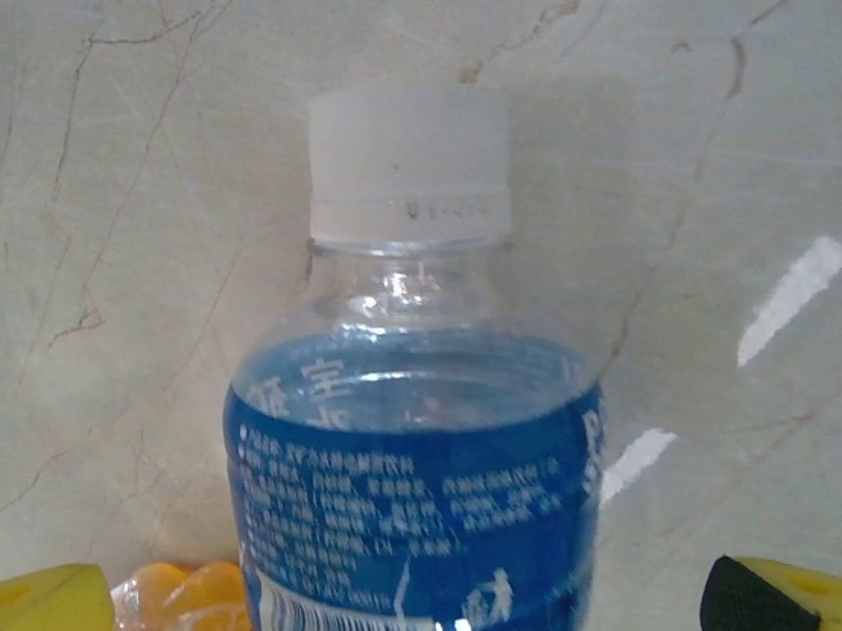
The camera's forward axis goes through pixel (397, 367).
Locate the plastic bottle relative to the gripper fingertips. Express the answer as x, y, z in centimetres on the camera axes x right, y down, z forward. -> (0.1, -2.7, -1.6)
